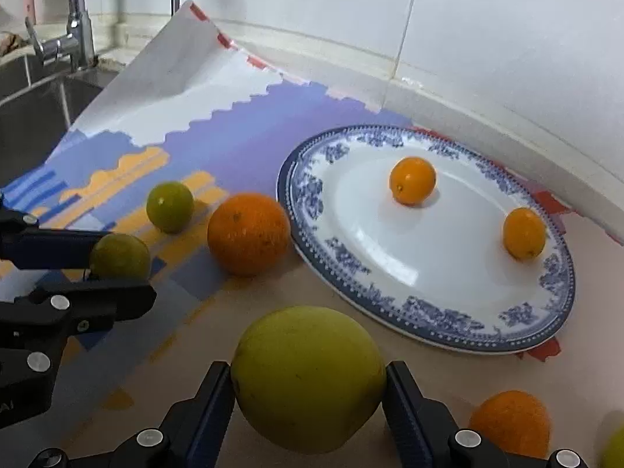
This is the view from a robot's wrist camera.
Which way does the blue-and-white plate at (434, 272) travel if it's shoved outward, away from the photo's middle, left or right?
right
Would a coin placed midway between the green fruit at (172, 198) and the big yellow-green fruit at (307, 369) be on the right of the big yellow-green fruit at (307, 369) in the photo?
no
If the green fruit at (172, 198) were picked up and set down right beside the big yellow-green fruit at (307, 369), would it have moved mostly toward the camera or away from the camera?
toward the camera
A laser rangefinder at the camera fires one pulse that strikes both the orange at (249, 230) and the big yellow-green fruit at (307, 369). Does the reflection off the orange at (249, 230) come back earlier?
no
